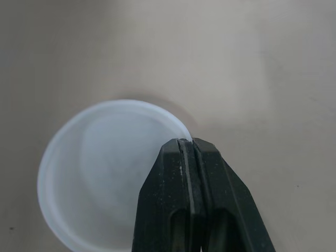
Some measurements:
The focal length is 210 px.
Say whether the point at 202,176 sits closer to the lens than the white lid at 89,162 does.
yes
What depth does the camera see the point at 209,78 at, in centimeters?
roughly 11.3 cm
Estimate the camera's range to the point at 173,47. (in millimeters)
roughly 119 mm
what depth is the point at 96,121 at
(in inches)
roughly 3.8 in
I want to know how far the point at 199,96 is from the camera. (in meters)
roughly 0.111 m
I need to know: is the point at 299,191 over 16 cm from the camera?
no
